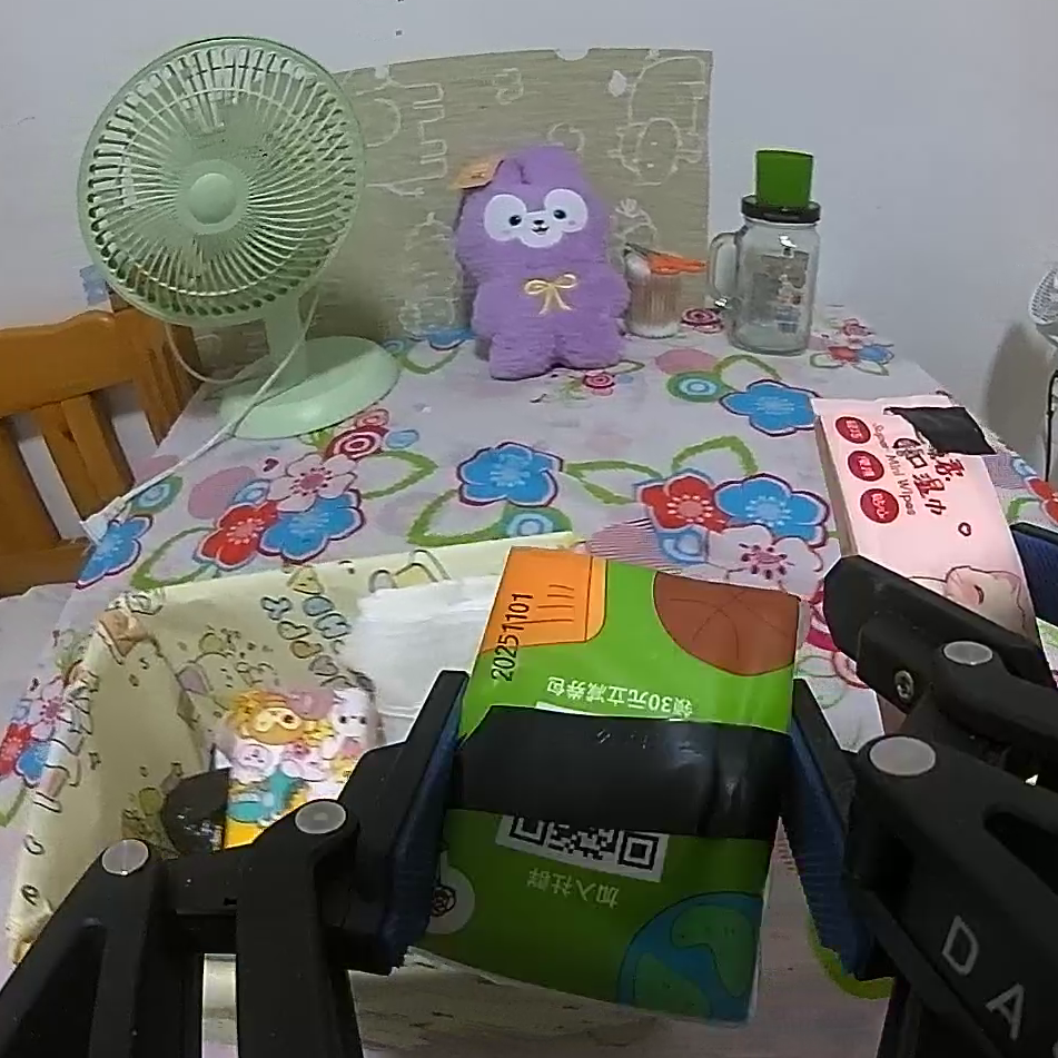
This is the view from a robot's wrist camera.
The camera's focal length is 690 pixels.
Sweeping your gaze from the left side of the picture, which of the green desk fan or the purple plush toy would you notice earlier?
Answer: the green desk fan
Would the green desk fan appear on the left or right if this photo were shown unmirrored?
Answer: left
Suppose a leash fixed at the camera lets a toy go as far as the green desk fan at most. Could the toy get to the purple plush toy?
Answer: no
Suppose a person claims the green desk fan is closer to the lens than the purple plush toy. Is that person right or wrong?
Answer: right
